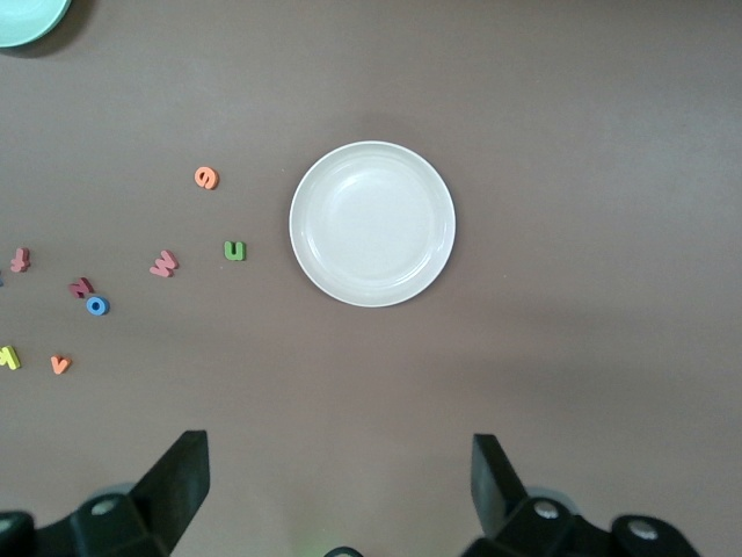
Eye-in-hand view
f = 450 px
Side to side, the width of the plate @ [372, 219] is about 19.8 centimeters.
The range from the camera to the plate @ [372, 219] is 55.5 centimeters.
